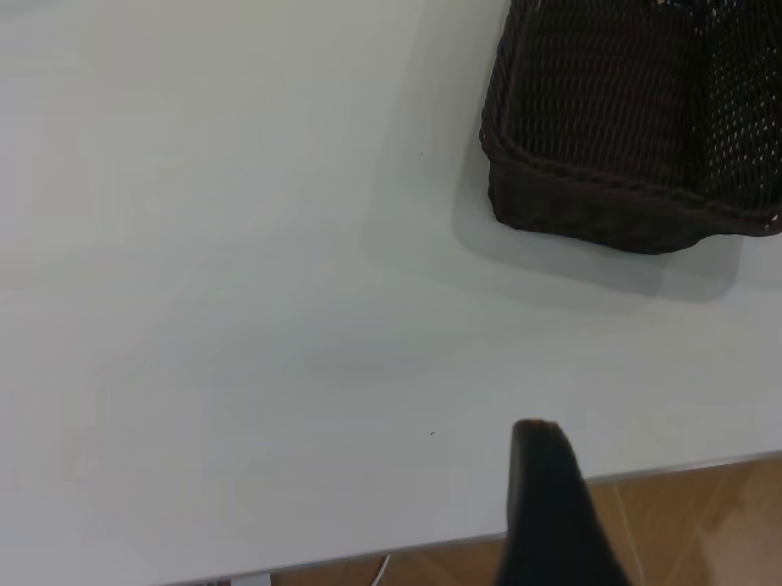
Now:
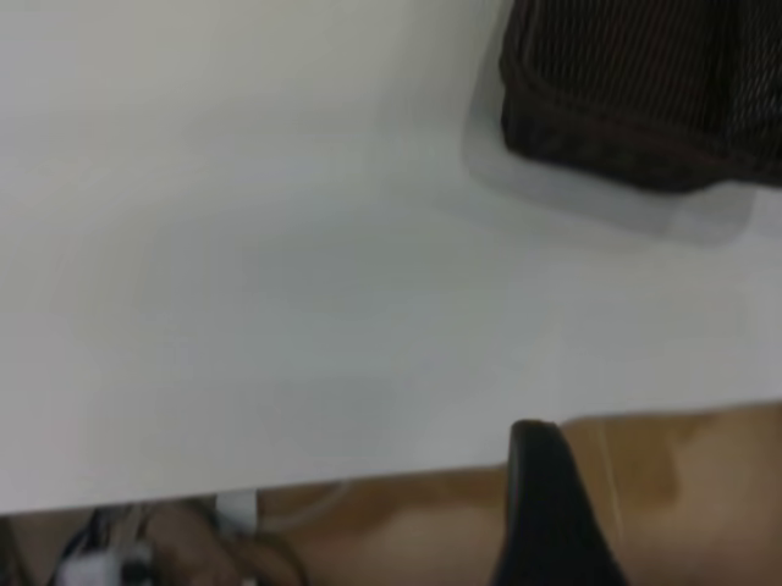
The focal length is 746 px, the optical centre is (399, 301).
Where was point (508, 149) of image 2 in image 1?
[498, 222]
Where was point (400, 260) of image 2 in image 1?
[399, 332]
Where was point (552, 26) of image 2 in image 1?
[529, 107]
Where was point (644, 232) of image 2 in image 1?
[637, 291]
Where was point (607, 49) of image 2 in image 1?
[583, 124]
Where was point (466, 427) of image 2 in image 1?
[476, 495]
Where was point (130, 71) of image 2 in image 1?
[134, 174]
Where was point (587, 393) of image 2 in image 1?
[596, 453]
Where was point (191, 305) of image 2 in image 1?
[195, 389]
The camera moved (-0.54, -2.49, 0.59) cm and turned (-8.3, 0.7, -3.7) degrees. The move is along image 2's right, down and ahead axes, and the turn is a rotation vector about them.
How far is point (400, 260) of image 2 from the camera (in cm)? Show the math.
Same point in image 1: (399, 332)
Lens distortion: small
Corrected for the turn = (399, 332) rotated by (8.3, -0.7, 3.7) degrees = (391, 223)
Shift in y = 223 − 260 = -37 px
Pixels from centre = 223 − 301 = -78 px
Depth = (focal length × move down − pixels from centre × move ahead) / shift = (746 × (-2.49) − (-78) × 0.59) / (-37) = (-1857.54 − (-46.02)) / (-37) = -1811.52 / (-37) = 49.0 cm
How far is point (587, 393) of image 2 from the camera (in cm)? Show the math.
Same point in image 1: (596, 453)
Lens distortion: small
Corrected for the turn = (596, 453) rotated by (8.3, -0.7, 3.7) degrees = (576, 354)
Shift in y = 354 − 393 = -39 px
Pixels from centre = 354 − 301 = 53 px
Depth = (focal length × move down − pixels from centre × move ahead) / shift = (746 × (-2.49) − 53 × 0.59) / (-39) = (-1857.54 − 31.27) / (-39) = -1888.81 / (-39) = 48.4 cm
